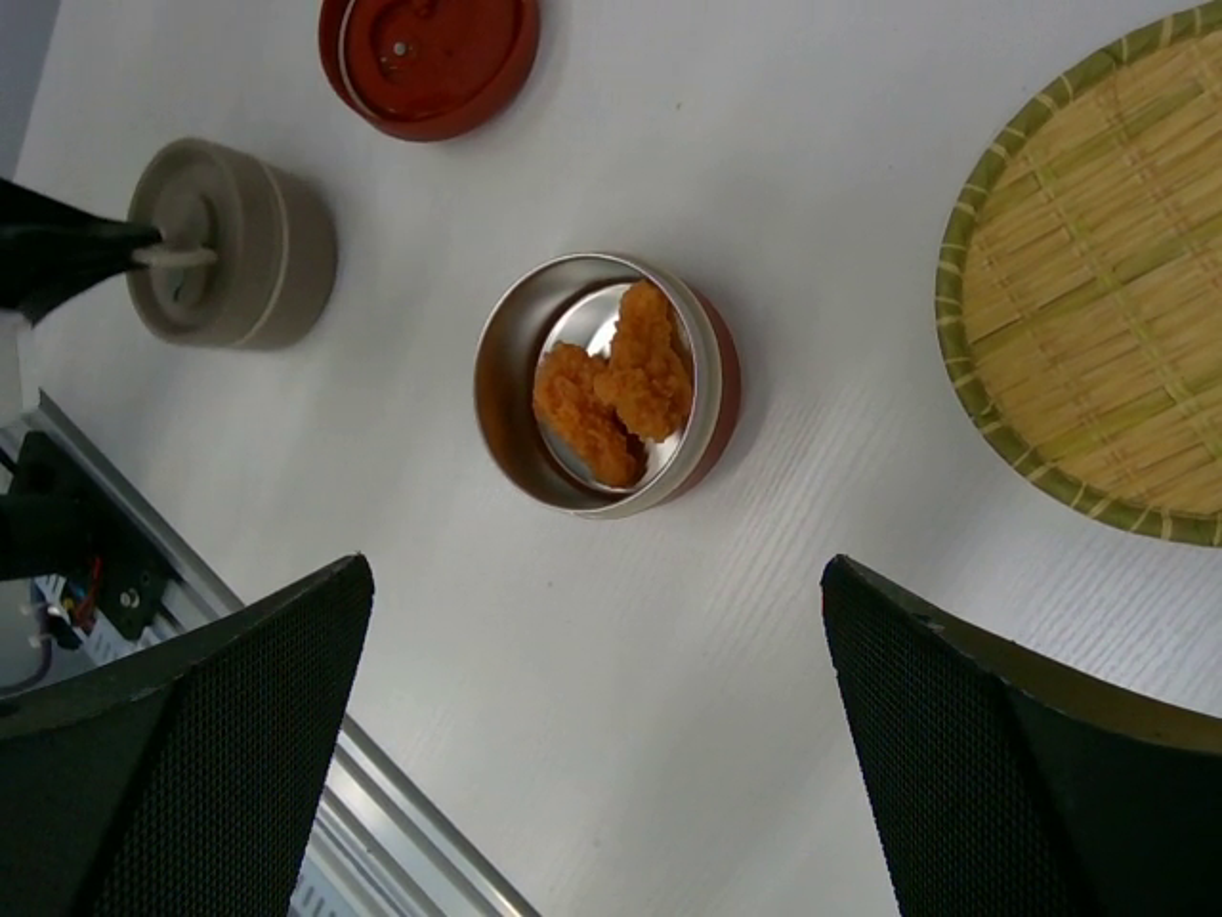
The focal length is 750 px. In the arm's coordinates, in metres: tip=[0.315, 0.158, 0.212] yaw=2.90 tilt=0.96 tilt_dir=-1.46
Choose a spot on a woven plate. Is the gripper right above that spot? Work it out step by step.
Woven plate: at (1098, 287)
Where the gripper would land: (797, 513)
Offset right in the image ≈ 0.112 m
Offset up in the image ≈ 0.086 m
Image right, in the arm's axes = (cos(yaw), sin(yaw)) = (cos(2.90), sin(2.90)) = (-0.971, 0.239)
Image up, in the arm's axes = (-sin(yaw), cos(yaw)) = (-0.239, -0.971)
Move = offset right * image right + offset up * image up = 0.112 * (-0.971, 0.239) + 0.086 * (-0.239, -0.971) = (-0.129, -0.057) m
New position = tip + move = (0.315, 0.158) + (-0.129, -0.057) = (0.186, 0.101) m
Distance to move = sqrt((-0.129)^2 + (-0.057)^2) = 0.141 m
Lined up (within 0.02 m)? 0.141 >= 0.02, so no
